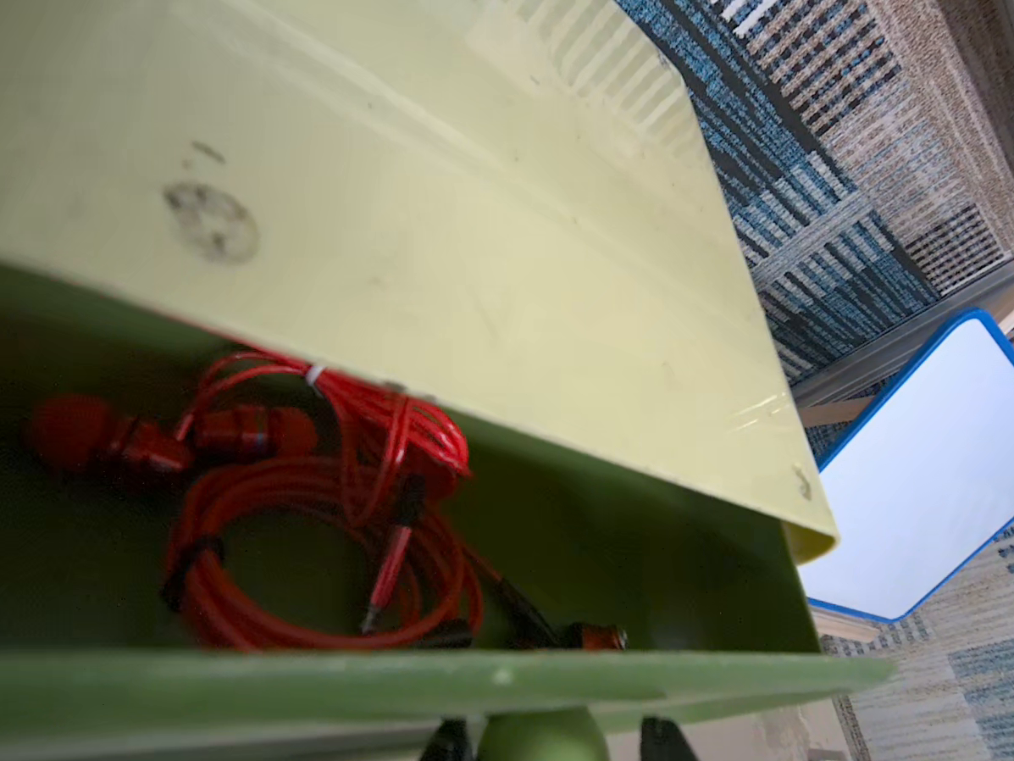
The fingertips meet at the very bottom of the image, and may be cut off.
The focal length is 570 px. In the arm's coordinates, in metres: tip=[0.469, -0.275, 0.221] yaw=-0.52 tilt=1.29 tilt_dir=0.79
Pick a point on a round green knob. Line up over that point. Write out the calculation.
Round green knob: pixel (545, 756)
Spot straight below the gripper: (561, 748)
Error right in the image ≈ -0.011 m
Error up in the image ≈ -0.004 m
Image right, in the arm's axes = (cos(yaw), sin(yaw)) = (cos(-0.52), sin(-0.52)) = (0.868, -0.497)
Image up, in the arm's axes = (-sin(yaw), cos(yaw)) = (0.497, 0.868)
Move = error right × image right + error up × image up = -0.011 × (0.868, -0.497) + (-0.004) × (0.497, 0.868) = (-0.012, 0.002) m
New position = tip + move = (0.469, -0.275) + (-0.012, 0.002) = (0.457, -0.273) m
Distance to move = √((-0.012)² + 0.002²) = 0.012 m
Already lined up (within 0.02 m)? 0.012 < 0.02, so yes
